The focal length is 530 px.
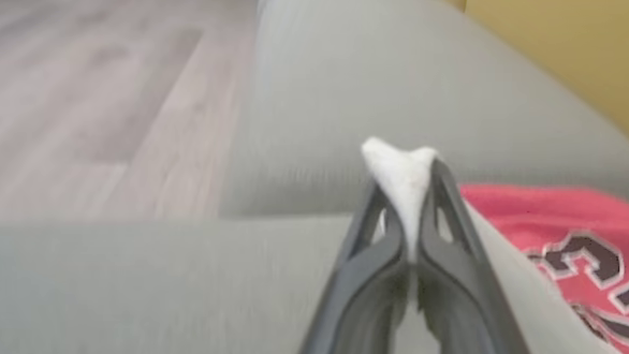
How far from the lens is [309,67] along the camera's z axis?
824 millimetres

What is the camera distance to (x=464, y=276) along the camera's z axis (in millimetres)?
74

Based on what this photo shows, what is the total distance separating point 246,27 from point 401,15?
54.64 inches

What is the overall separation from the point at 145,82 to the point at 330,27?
90.9 centimetres

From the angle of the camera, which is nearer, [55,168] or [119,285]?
[119,285]

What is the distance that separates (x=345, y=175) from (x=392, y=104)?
0.495ft

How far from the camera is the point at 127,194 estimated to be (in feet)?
3.829

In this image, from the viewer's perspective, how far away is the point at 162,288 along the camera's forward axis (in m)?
0.362

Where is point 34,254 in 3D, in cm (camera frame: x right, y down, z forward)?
(-19.1, 5.3, 40.5)

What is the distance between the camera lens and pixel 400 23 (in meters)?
1.099

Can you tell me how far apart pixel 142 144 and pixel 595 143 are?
1058mm

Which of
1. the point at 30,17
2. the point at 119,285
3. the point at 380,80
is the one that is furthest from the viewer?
the point at 30,17

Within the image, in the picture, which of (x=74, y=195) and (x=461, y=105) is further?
(x=74, y=195)

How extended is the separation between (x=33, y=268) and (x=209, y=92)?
53.25 inches

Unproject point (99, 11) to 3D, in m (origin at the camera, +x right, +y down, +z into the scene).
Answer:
(-0.960, -0.754, 2.494)

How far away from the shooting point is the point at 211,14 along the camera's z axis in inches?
102.22

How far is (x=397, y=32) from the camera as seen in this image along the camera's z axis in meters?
1.020

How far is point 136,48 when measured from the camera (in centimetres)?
204.0

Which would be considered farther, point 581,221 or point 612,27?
point 612,27

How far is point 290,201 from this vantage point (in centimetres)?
59.1

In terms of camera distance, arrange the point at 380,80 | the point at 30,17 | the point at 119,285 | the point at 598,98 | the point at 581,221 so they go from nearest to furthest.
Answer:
the point at 581,221, the point at 119,285, the point at 380,80, the point at 598,98, the point at 30,17

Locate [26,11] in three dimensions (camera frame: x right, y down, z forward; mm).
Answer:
(-1213, -712, 2387)

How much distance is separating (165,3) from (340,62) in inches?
85.20
